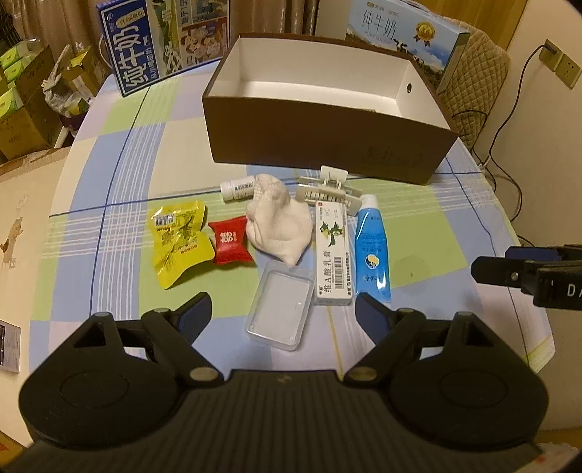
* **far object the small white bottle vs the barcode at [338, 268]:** small white bottle
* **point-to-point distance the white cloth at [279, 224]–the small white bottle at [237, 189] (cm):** 8
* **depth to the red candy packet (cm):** 31
